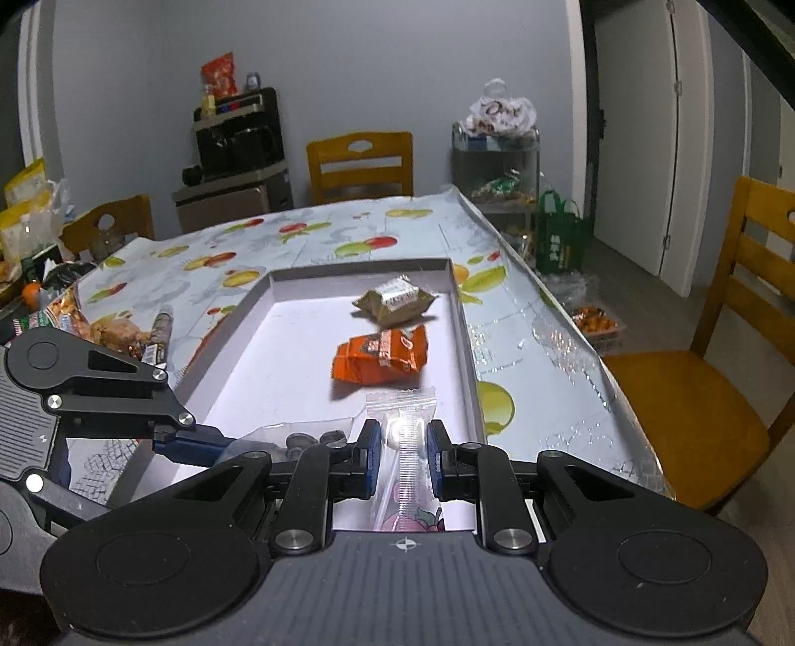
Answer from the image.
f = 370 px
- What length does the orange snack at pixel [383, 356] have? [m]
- Approximately 0.068 m
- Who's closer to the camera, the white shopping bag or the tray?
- The tray
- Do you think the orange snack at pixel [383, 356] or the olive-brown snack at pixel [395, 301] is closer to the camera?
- The orange snack
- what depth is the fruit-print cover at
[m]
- Approximately 0.580 m
